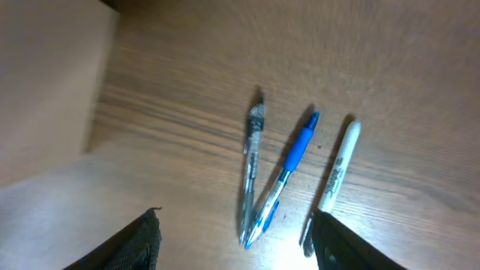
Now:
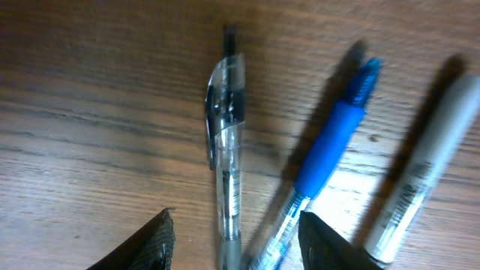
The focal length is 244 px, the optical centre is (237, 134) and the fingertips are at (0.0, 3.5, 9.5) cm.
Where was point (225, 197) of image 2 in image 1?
[250, 167]
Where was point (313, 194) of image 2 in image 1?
[291, 169]
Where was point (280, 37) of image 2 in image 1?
[280, 100]
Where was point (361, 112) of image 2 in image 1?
[312, 132]
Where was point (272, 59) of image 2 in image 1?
[277, 108]
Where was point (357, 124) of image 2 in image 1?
[309, 137]
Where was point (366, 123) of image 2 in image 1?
[315, 139]
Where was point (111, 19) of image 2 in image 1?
[214, 85]
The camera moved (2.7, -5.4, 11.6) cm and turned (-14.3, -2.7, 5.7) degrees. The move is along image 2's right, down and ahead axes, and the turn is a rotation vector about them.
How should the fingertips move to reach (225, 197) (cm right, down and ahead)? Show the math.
In image 1: (250, 167)
Lens distortion: small
With the camera's turn undone = (250, 167) rotated by (14.3, 2.7, -5.7) degrees = (262, 104)
Shift in y = 104 − 197 = -93 px
Pixels from centre = 104 − 134 = -30 px
Depth = (focal length × move down − pixels from centre × move ahead) ÷ shift = (244 × (-5.4) − (-30) × 11.6) ÷ (-93) = (-1317.6 − (-348)) ÷ (-93) = -969.6 ÷ (-93) = 10.4 cm
Right of the camera = (x − centre x) × depth ÷ focal length = (225 − 237) × 10.4 ÷ 244 = -0.5 cm
Down from the camera = (y − centre y) × depth ÷ focal length = (197 − 134) × 10.4 ÷ 244 = 2.7 cm
Offset = (right, down, depth) − fingertips = (-0.5, 2.7, 10.4) − (0.0, 3.5, 9.5) = (-0.5, -0.8, 0.9) cm
Would closing now pinch that exact spot? maybe
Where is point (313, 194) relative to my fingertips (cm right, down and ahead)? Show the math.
In image 1: (291, 169)
Lens distortion: small
With the camera's turn undone = (291, 169) rotated by (14.3, 2.7, -5.7) degrees = (303, 102)
Shift in y = 102 − 194 = -92 px
Pixels from centre = 102 − 134 = -32 px
Depth = (focal length × move down − pixels from centre × move ahead) ÷ shift = (244 × (-5.4) − (-32) × 11.6) ÷ (-92) = (-1317.6 − (-371.2)) ÷ (-92) = -946.4 ÷ (-92) = 10.3 cm
Right of the camera = (x − centre x) × depth ÷ focal length = (313 − 237) × 10.3 ÷ 244 = 3.2 cm
Down from the camera = (y − centre y) × depth ÷ focal length = (194 − 134) × 10.3 ÷ 244 = 2.5 cm
Offset = (right, down, depth) − fingertips = (3.2, 2.5, 10.3) − (0.0, 3.5, 9.5) = (3.2, -1.0, 0.8) cm
Would closing now pinch that exact spot? maybe
